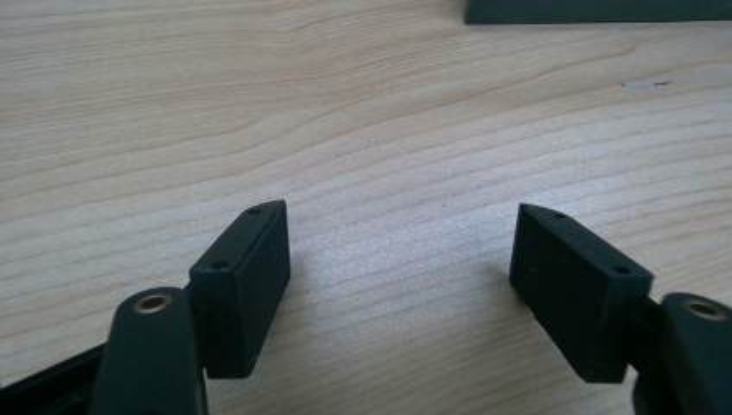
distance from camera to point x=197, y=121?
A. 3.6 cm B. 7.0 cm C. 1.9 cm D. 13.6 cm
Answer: D. 13.6 cm
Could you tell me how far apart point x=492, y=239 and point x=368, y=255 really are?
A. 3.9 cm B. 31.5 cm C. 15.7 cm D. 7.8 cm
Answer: A. 3.9 cm
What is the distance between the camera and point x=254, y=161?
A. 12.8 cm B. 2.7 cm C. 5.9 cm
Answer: A. 12.8 cm
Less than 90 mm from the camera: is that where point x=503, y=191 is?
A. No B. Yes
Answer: A. No
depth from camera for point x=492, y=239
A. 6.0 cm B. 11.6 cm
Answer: B. 11.6 cm
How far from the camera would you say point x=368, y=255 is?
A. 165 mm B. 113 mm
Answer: B. 113 mm
